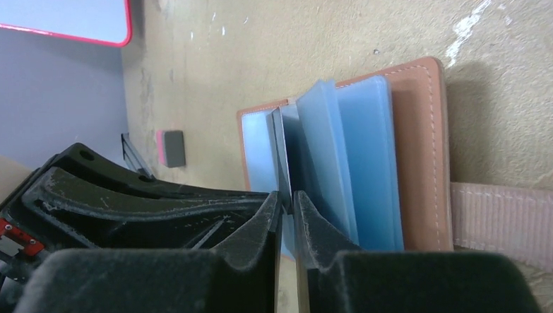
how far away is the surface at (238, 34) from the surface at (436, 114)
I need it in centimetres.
16.9cm
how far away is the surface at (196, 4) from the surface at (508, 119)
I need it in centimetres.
27.0cm
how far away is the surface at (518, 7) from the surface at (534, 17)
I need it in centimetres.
0.6cm
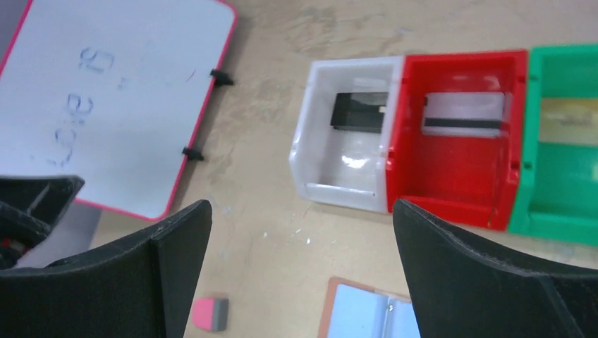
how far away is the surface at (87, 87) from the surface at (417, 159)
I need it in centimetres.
52.6cm
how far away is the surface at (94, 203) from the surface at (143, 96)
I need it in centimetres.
19.6cm
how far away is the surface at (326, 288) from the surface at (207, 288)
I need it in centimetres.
19.7cm
